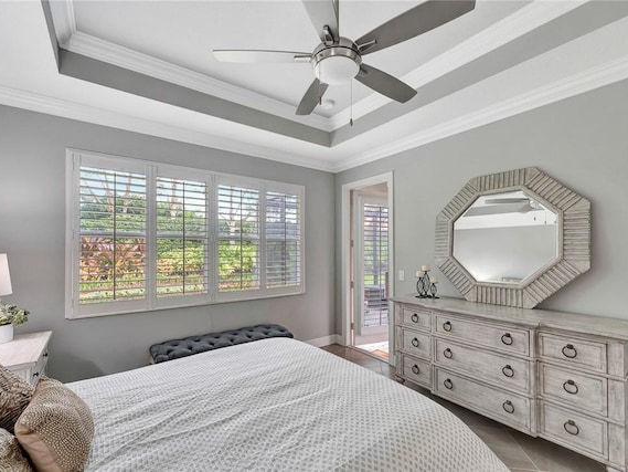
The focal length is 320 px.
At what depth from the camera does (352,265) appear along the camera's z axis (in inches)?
179

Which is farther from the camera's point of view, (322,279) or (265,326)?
(322,279)

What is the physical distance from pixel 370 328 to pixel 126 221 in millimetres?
3594

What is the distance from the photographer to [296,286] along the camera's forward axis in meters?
4.15

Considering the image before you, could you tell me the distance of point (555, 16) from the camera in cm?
191

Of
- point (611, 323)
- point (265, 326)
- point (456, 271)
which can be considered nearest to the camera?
point (611, 323)

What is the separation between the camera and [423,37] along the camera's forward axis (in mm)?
2276

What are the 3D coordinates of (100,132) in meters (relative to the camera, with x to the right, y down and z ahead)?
(-1.95, -0.95, 2.89)

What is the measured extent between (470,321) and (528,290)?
52 cm

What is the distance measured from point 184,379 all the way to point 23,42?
7.25 feet

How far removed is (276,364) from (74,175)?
2.41 m

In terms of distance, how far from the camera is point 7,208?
250cm

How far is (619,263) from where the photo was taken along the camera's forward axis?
2.17 m

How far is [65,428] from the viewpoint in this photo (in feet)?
3.24

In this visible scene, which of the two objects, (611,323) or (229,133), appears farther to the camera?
(229,133)

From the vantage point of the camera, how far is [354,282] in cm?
462

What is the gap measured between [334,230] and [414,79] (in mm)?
2319

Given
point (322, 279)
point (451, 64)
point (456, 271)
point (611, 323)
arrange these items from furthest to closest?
point (322, 279), point (456, 271), point (451, 64), point (611, 323)

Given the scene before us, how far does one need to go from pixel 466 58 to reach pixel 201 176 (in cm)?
266

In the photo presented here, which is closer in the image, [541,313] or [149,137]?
[541,313]

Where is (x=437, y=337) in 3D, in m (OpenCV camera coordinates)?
(1.04, 0.86, 2.70)

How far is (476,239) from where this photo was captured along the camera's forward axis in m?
2.92

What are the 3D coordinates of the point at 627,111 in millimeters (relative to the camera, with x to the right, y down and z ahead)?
(2086, -831, 2138)
